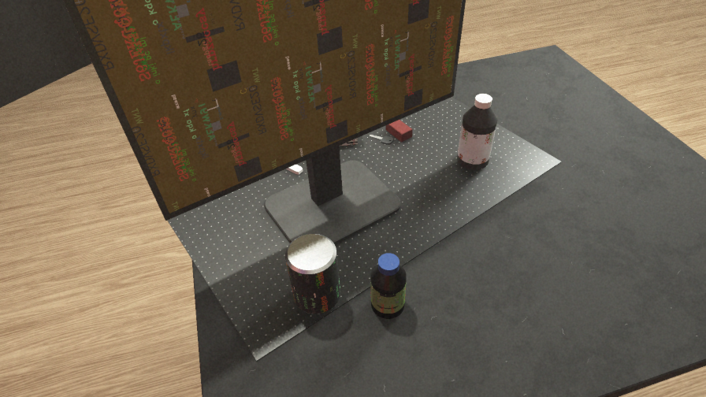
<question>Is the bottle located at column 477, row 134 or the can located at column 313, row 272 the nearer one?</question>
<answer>can</answer>
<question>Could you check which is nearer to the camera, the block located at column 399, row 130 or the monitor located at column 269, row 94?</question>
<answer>monitor</answer>
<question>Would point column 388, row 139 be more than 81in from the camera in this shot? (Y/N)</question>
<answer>N.</answer>
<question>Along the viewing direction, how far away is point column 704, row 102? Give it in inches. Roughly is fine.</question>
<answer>94</answer>
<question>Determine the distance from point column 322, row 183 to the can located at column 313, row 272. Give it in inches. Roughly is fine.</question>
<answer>9</answer>
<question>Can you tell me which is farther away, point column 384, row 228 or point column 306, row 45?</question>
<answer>point column 384, row 228</answer>
